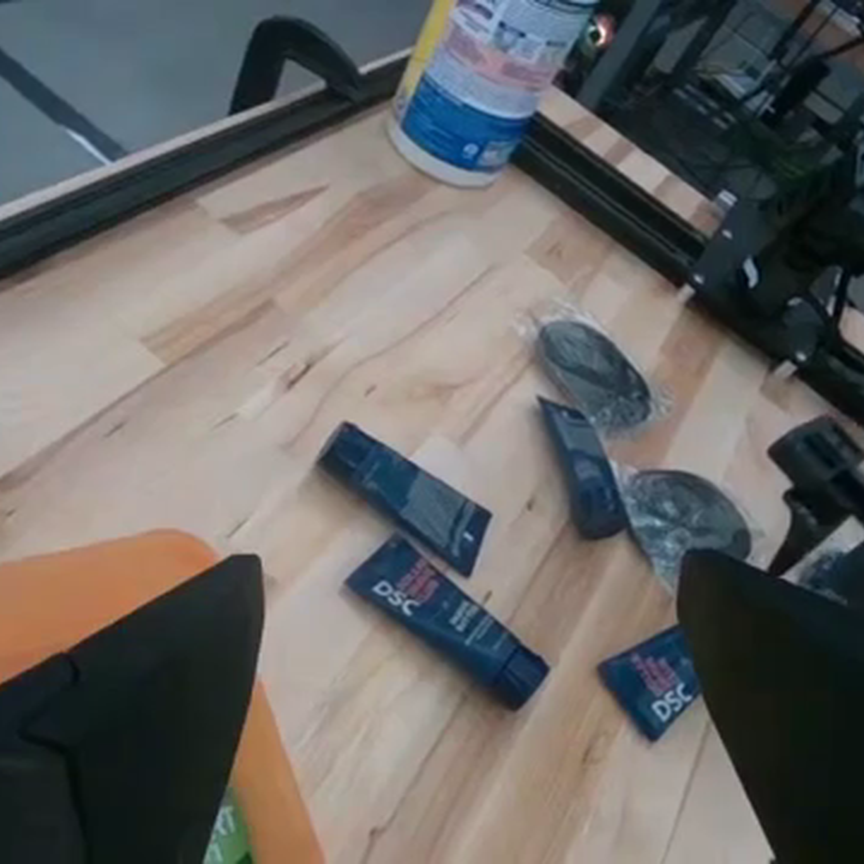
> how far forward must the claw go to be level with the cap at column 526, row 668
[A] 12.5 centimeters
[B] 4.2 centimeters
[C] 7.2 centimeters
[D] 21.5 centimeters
[D] 21.5 centimeters
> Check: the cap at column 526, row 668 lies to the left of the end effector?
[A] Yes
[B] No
[B] No
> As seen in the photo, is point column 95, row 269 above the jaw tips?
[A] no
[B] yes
[B] yes
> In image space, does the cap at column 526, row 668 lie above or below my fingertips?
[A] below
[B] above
[A] below
